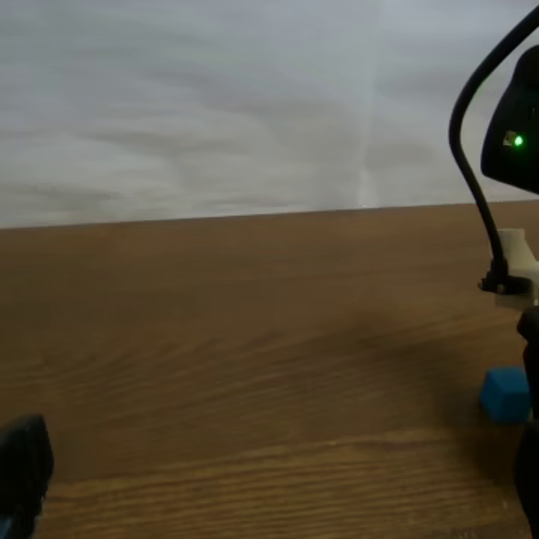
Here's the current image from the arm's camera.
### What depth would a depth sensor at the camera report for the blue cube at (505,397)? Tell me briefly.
Maybe 0.338 metres.

